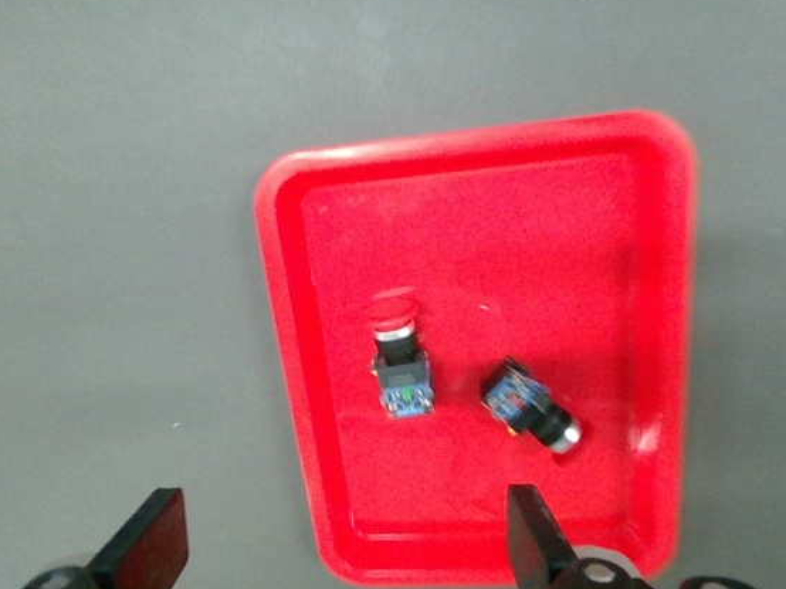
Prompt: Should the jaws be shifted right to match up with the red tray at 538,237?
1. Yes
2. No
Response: 1

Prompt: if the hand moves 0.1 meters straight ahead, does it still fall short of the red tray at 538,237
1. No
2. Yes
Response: 2

